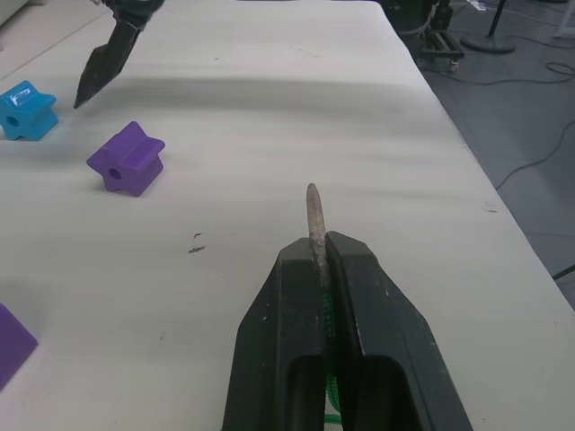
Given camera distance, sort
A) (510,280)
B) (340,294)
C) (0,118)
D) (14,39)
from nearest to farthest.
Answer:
(340,294) < (510,280) < (0,118) < (14,39)

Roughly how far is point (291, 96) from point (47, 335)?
9.34 inches

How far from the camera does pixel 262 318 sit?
0.225 ft

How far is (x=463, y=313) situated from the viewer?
14.5cm

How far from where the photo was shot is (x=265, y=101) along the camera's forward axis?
0.948 feet

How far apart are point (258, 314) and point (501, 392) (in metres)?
0.104

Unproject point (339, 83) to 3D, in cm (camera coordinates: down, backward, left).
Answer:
(-11.9, -31.9, -4.7)

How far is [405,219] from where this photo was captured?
0.187 m

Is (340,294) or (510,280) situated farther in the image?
(510,280)

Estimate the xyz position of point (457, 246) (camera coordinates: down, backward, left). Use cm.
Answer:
(1.6, -17.3, -8.3)

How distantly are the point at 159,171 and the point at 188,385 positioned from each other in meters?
0.134

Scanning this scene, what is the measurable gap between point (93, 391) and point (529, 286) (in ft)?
0.593

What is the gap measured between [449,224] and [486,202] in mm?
33

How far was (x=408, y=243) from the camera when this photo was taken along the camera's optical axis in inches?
6.85

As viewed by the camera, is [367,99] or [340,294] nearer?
[340,294]

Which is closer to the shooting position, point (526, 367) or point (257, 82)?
point (526, 367)

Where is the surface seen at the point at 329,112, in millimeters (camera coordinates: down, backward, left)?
(-79, -276, -32)

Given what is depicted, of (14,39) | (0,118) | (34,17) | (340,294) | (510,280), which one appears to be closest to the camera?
(340,294)

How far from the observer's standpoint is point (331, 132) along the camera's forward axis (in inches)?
9.98

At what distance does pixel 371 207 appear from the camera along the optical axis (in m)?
0.193

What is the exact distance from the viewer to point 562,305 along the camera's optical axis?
0.147 m

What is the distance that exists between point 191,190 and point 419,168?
14.0cm

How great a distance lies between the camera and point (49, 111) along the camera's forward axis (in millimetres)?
254
